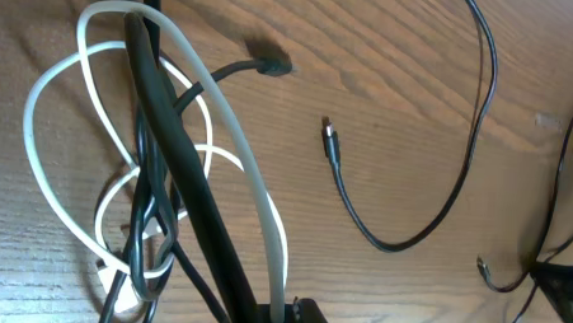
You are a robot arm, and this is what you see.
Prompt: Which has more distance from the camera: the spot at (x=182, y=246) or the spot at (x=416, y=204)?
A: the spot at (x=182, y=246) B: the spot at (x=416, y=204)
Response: B

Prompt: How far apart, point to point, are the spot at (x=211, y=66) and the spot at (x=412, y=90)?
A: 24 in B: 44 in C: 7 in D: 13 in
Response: C

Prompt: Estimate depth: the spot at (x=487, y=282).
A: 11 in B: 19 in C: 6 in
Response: B

